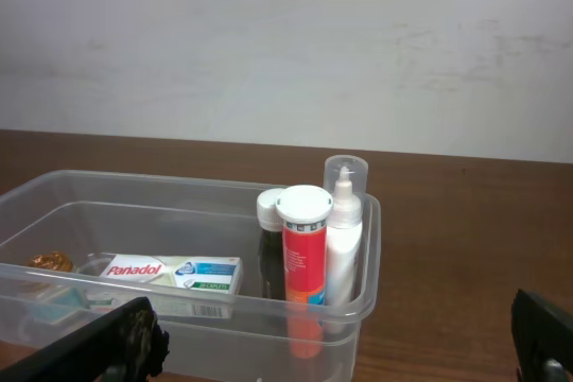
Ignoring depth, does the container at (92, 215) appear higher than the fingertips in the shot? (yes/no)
Yes.

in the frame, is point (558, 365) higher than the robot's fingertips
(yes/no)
No.

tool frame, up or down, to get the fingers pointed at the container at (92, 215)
down

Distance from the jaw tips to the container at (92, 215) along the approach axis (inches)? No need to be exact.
9

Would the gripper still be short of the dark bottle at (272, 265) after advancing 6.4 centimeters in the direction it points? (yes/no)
Yes.

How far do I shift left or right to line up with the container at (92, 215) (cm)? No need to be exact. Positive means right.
-23

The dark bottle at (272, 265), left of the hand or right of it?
left

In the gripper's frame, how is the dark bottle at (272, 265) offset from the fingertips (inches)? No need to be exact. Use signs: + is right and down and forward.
-1, 3, 5

